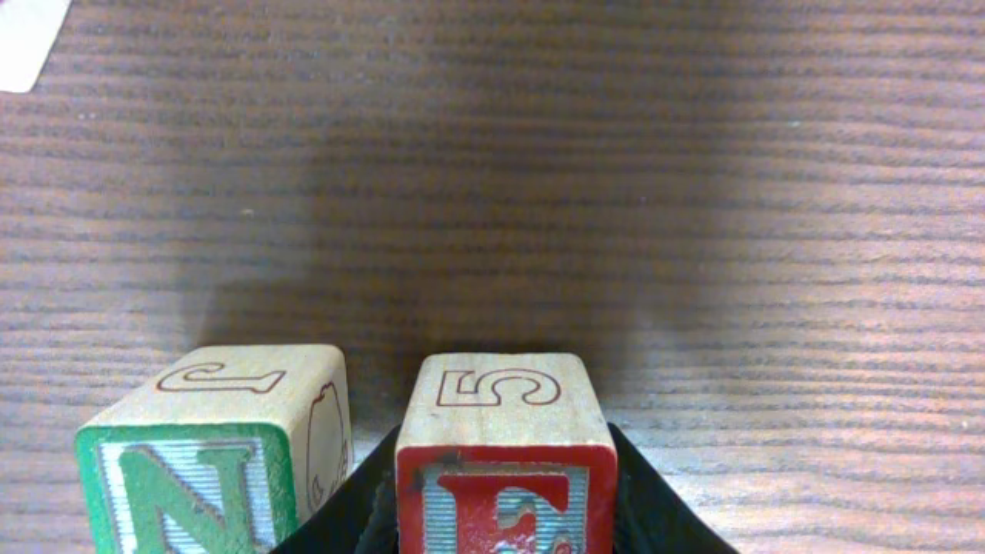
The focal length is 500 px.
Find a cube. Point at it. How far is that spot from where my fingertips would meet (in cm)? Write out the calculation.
Where the fingertips would meet: pixel (491, 454), depth ≈ 9.5 cm
Cube: pixel (508, 468), depth ≈ 6.7 cm
Forward = object depth - fingertip depth = 6.7 - 9.5 = -2.8 cm
Right of the fingertips ≈ 0.3 cm
Down from the fingertips ≈ -0.8 cm
Distance = √(forward² + right² + down²) = √((-2.8)² + 0.3² + (-0.8)²) = 2.9 cm
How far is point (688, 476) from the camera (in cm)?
10.7
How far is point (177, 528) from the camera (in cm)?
7.1
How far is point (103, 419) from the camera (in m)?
0.068
